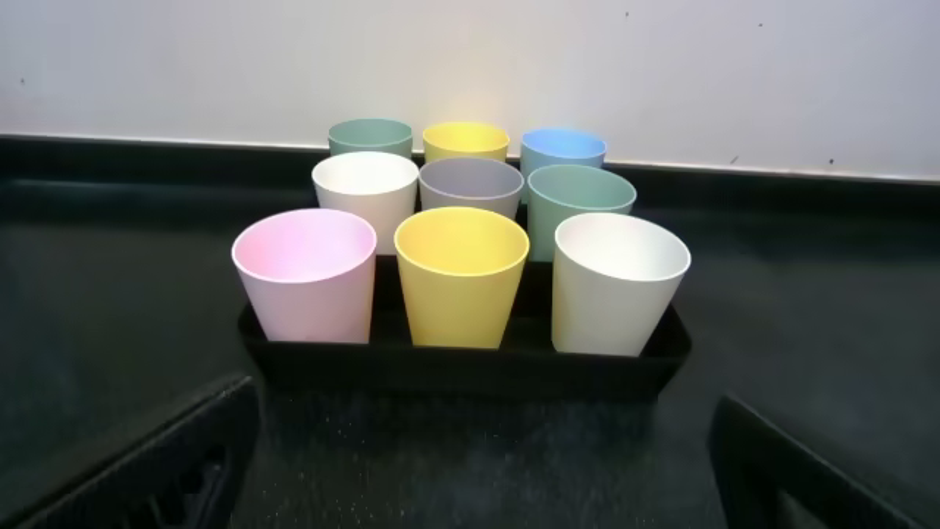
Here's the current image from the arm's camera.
Horizontally in the photo, is the path from the yellow cup near 461,244 to the pink cup near 304,250 to the right or to the left?
left

From this view, does the white cup near 622,256 appear wider than 5cm? Yes or no?
yes

The pink cup near 304,250: which way does the white cup near 622,256 have to move to get there, right or left?
left

To get to the black tray near 520,372, must the pink cup near 304,250 move right or left in the picture?
right

To place the black tray near 520,372 at the pink cup near 304,250, would a person move it down or up in the picture?
up

